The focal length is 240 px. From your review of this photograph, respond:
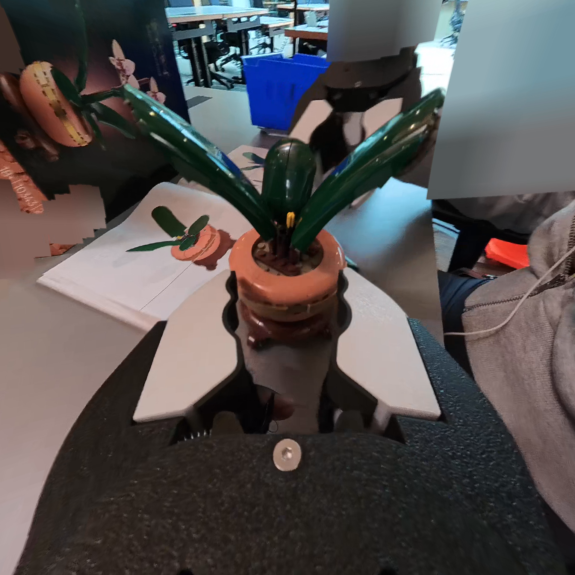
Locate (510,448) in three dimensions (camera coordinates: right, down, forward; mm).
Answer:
(49, 36, 53)

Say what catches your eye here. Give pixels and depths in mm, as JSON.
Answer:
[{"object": "open instruction booklet", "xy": [124, 273], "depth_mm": 241}, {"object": "lego box", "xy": [62, 124], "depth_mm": 224}, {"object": "lego plant pot", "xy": [286, 280], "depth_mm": 145}]

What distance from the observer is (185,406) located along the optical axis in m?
0.063

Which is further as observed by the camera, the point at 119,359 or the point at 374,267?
the point at 374,267

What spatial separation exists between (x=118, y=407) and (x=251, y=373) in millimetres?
122

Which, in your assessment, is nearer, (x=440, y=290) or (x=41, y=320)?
(x=41, y=320)

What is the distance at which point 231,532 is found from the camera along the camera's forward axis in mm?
40

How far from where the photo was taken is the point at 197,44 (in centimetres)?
257.1

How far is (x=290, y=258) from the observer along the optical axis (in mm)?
155

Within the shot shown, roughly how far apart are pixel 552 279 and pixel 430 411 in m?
0.271

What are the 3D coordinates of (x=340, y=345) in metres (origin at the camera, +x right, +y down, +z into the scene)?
(0.018, 0.019, 0.080)

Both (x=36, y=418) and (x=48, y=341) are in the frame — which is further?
(x=48, y=341)

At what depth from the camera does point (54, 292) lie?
22.3cm

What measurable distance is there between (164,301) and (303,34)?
1.902 meters

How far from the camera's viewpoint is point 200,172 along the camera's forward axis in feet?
0.341

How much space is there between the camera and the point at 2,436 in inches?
5.92

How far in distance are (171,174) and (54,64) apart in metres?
0.163

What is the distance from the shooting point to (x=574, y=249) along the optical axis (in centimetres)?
20.9
